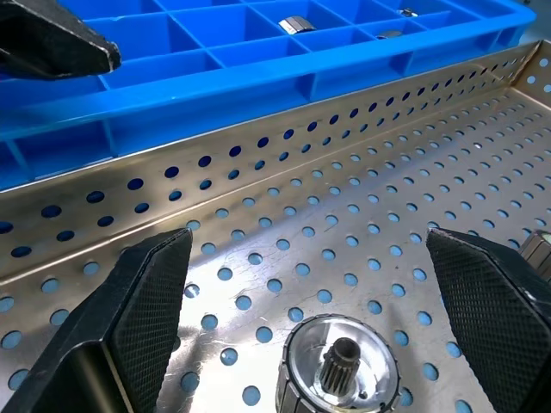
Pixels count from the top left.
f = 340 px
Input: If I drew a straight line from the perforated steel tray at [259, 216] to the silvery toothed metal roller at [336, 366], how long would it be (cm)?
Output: 9.4
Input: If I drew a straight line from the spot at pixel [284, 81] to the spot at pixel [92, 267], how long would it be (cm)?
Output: 12.3
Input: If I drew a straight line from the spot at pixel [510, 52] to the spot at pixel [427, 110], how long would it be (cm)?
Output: 8.6
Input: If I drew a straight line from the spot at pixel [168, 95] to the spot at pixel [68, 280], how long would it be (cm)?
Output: 8.6
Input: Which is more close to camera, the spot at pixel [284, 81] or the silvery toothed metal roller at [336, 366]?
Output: silvery toothed metal roller at [336, 366]
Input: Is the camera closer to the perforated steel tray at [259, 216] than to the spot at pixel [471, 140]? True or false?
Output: True
